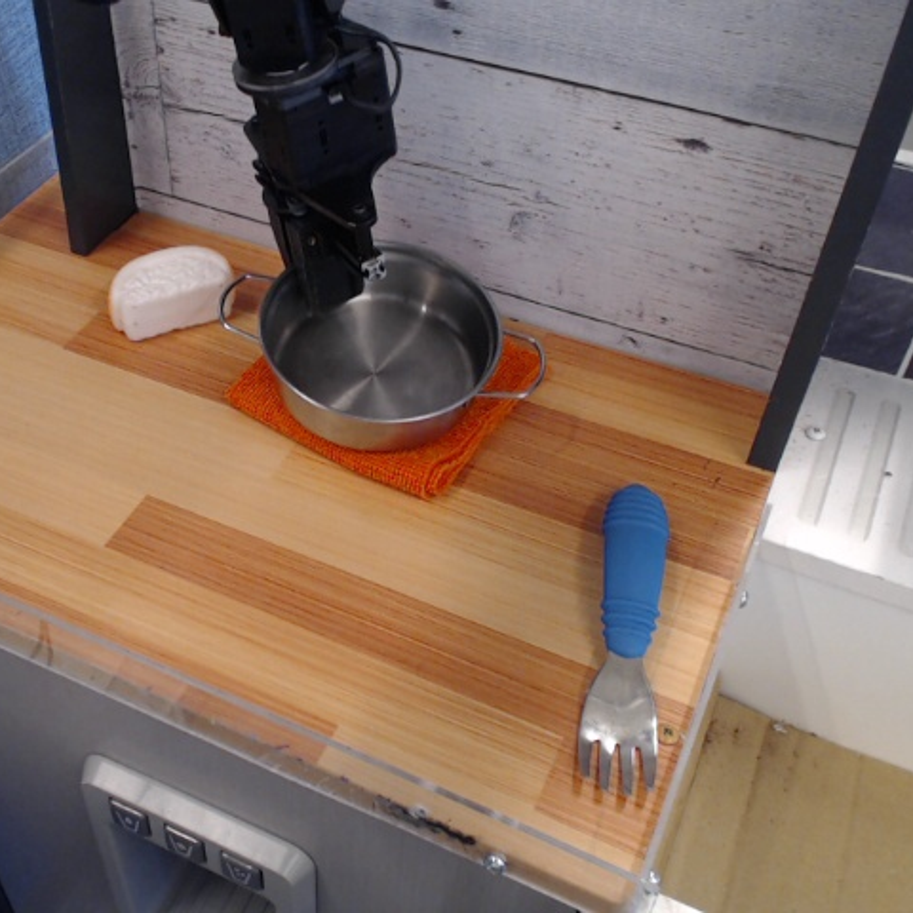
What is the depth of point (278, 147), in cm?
43.8
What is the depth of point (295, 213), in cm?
47.6
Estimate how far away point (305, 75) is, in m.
0.411
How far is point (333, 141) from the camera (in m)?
0.437
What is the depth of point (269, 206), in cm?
47.3
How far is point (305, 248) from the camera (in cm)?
45.5
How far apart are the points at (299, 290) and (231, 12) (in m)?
0.129
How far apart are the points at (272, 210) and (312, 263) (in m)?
0.033
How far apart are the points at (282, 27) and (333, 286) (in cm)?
10.9
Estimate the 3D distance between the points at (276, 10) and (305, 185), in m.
0.067
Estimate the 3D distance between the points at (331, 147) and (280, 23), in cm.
5.2
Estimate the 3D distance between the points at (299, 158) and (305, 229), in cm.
2.8
